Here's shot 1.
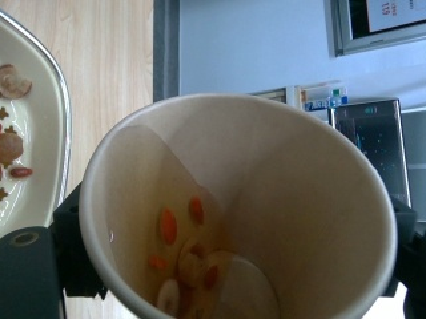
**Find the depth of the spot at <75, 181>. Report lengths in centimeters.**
32.7 cm

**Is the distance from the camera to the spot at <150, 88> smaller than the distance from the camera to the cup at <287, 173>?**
no

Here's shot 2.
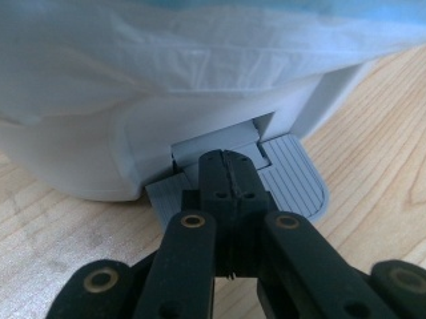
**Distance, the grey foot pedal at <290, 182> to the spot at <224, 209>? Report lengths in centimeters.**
3.2 cm

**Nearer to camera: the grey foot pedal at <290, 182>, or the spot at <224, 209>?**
the spot at <224, 209>

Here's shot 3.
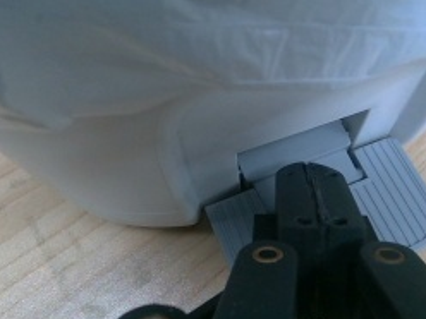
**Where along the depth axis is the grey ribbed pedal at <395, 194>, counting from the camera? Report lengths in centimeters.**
9.4 cm

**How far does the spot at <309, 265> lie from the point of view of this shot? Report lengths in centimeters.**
7.3 cm

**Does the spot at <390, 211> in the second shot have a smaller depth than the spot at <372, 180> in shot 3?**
no

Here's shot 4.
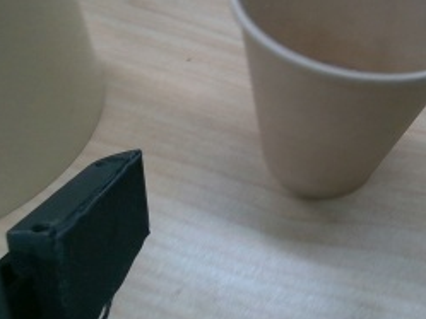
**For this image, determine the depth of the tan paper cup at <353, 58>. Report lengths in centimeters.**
15.4 cm

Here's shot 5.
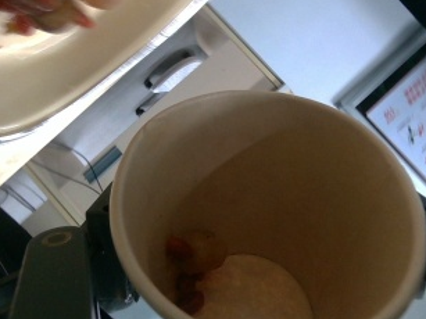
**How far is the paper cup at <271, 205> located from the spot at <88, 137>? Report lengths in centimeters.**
204.4 cm

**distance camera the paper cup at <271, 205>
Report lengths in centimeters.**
12.8 cm

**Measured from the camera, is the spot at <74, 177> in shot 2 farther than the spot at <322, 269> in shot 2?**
yes

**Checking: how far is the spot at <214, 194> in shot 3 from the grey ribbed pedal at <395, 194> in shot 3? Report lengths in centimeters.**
4.9 cm

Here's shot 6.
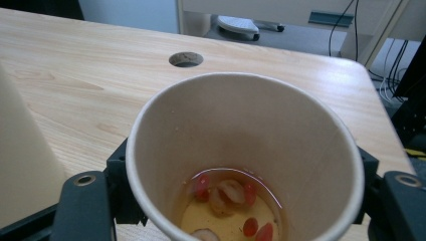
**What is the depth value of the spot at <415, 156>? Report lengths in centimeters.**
107.5 cm

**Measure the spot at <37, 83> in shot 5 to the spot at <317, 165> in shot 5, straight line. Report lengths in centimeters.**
11.6 cm

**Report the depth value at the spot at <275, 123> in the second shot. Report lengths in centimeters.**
10.6 cm

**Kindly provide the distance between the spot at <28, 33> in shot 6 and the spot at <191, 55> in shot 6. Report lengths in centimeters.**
29.4 cm

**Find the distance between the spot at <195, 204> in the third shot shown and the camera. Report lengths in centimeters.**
9.7 cm

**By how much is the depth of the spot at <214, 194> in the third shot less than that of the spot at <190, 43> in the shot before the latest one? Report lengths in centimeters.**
184.4 cm

